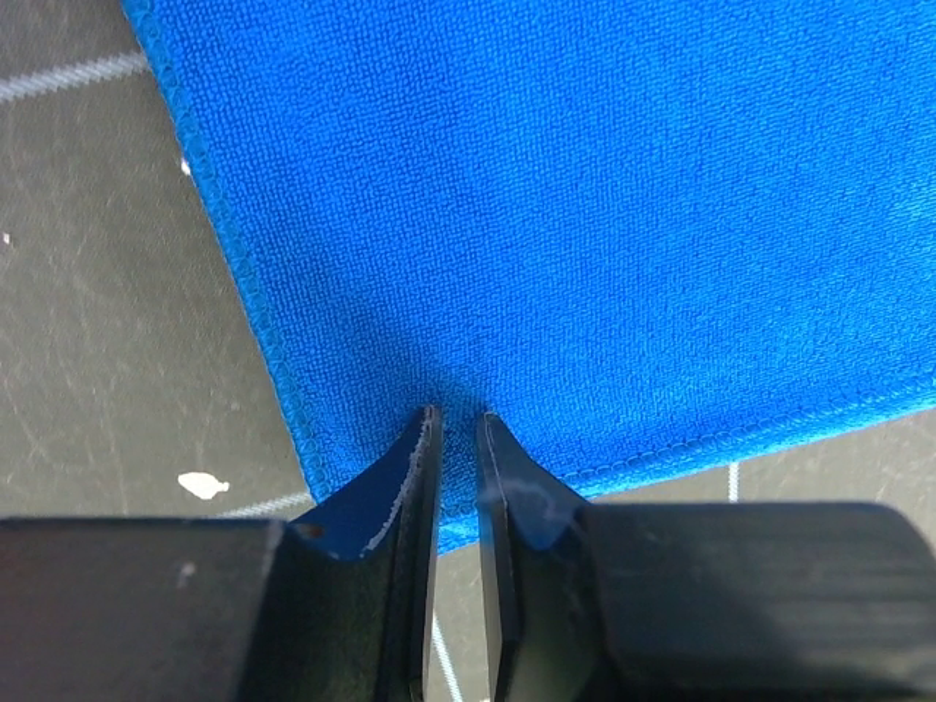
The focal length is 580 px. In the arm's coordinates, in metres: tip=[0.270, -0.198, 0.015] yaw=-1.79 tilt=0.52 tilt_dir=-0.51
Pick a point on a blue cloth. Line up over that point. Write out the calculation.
Blue cloth: pixel (632, 227)
Where the gripper would land: (456, 424)
Offset right in the image ~ 0.042 m
Offset up in the image ~ 0.049 m
Image right, in the arm's axes = (cos(yaw), sin(yaw)) = (cos(-1.79), sin(-1.79)) = (-0.217, -0.976)
Image up, in the arm's axes = (-sin(yaw), cos(yaw)) = (0.976, -0.217)
Move = offset right * image right + offset up * image up = 0.042 * (-0.217, -0.976) + 0.049 * (0.976, -0.217) = (0.039, -0.052) m
Goal = tip + move = (0.270, -0.198) + (0.039, -0.052) = (0.309, -0.250) m
Distance to move = sqrt(0.039**2 + (-0.052)**2) = 0.065 m
Lined up to begin with (within 0.02 m)? 0.065 >= 0.02, so no
